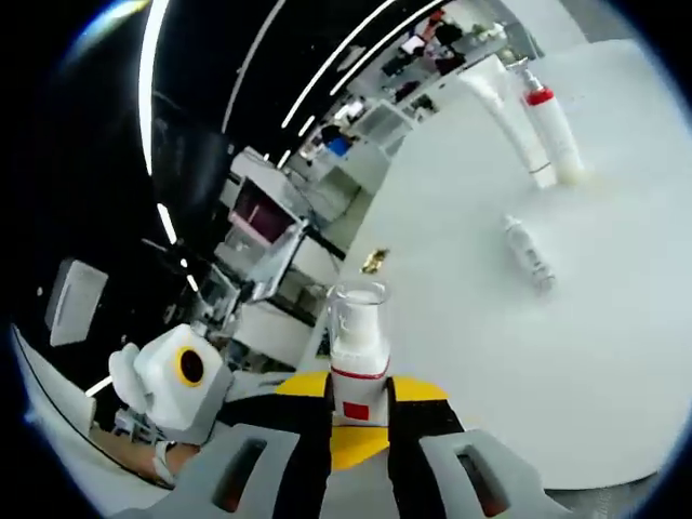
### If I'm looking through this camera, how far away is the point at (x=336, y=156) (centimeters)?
269.9 cm.

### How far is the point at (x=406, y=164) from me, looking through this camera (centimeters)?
70.0 cm.

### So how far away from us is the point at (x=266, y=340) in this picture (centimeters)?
153.8 cm.

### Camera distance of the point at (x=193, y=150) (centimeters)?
44.0 cm.

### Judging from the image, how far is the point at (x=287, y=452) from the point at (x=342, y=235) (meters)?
3.042 m.

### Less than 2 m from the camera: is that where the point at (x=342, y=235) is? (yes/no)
No.

